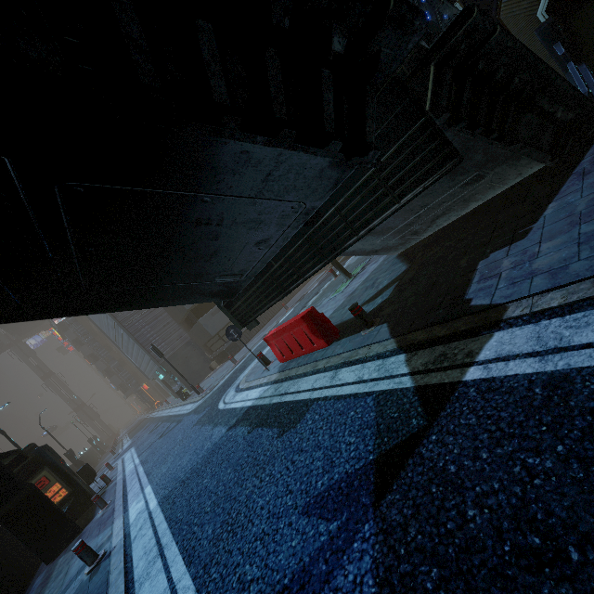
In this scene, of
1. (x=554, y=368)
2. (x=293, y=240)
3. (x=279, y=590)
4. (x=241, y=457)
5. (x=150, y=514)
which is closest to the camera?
(x=554, y=368)

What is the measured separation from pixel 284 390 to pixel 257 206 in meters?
4.72

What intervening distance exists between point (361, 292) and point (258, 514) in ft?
20.6

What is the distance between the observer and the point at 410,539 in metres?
2.06

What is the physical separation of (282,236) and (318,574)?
11.3 feet

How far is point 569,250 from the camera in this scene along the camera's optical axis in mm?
3295

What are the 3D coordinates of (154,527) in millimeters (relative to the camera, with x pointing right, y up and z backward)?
(-2730, -4420, -5691)

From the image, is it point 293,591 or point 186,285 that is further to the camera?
point 186,285

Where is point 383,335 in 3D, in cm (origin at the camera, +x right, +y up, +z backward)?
(148, -66, -507)

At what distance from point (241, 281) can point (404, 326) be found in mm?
2851

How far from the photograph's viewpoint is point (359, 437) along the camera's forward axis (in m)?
3.38

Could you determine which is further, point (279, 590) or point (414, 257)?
point (414, 257)

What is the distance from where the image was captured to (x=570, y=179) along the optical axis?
472 centimetres

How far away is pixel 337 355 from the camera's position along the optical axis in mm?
6000

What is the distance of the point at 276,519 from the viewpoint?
3.28m

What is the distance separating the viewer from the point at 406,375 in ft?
12.2

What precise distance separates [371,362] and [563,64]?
914 centimetres

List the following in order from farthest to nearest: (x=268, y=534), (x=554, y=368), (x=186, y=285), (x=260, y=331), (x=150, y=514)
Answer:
(x=260, y=331) → (x=150, y=514) → (x=186, y=285) → (x=268, y=534) → (x=554, y=368)

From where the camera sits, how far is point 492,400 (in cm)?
250

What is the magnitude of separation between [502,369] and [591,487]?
3.87 feet

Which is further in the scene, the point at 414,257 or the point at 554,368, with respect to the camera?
the point at 414,257

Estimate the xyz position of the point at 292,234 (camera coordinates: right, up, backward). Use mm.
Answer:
(-56, 846, -4012)

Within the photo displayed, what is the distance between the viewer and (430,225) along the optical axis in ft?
25.2
